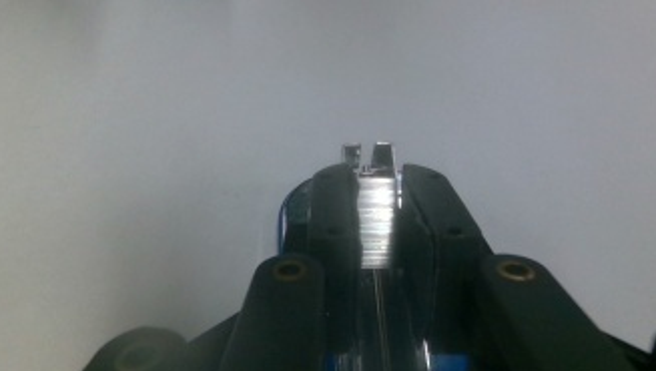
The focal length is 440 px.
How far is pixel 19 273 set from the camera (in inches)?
5.92

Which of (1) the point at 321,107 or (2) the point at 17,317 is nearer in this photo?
(2) the point at 17,317

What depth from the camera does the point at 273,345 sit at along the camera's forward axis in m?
0.057

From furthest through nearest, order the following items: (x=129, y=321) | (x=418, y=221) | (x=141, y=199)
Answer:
(x=141, y=199) > (x=129, y=321) > (x=418, y=221)

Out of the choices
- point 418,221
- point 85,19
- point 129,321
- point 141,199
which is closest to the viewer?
point 418,221

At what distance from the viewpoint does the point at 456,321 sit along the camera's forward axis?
0.256 ft

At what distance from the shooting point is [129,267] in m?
0.150

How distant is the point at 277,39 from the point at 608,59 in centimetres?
15.0

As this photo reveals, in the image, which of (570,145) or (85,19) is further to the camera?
(85,19)

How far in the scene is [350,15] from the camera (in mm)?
207

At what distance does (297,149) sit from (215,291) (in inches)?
2.42

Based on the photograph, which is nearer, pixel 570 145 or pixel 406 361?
pixel 406 361

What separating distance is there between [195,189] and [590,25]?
194 mm

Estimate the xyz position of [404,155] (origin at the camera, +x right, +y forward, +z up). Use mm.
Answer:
(30, 169, 12)

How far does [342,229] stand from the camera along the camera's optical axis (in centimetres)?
8.0

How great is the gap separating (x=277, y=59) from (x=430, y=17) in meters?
0.076

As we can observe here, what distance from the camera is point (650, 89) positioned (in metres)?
0.182

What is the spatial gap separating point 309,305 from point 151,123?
142 millimetres

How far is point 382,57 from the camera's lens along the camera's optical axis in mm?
194

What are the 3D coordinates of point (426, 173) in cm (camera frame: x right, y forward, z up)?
(2.3, 10.3, 0.3)

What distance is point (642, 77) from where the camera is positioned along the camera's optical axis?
0.185 meters

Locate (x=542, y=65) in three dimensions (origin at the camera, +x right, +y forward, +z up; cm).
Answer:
(9.5, 18.9, 5.3)
